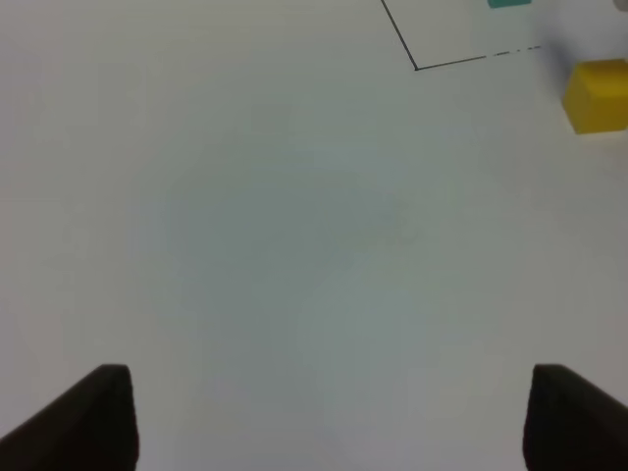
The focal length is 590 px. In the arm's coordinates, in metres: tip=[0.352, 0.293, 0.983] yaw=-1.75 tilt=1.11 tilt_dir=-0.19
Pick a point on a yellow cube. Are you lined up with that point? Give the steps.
Yellow cube: at (600, 95)
Going straight down, the gripper lands: below the image
Gap right in the image ≈ 0.221 m
Gap up in the image ≈ 0.328 m
Image right, in the arm's axes = (cos(yaw), sin(yaw)) = (cos(-1.75), sin(-1.75)) = (-0.178, -0.984)
Image up, in the arm's axes = (-sin(yaw), cos(yaw)) = (0.984, -0.178)
Move = gap right * image right + gap up * image up = 0.221 * (-0.178, -0.984) + 0.328 * (0.984, -0.178) = (0.283, -0.276) m
Target = tip + move = (0.352, 0.293) + (0.283, -0.276) = (0.635, 0.017) m
Length of the move = sqrt(0.283^2 + (-0.276)^2) = 0.395 m
Lined up (within 0.02 m)? 0.395 >= 0.02, so no
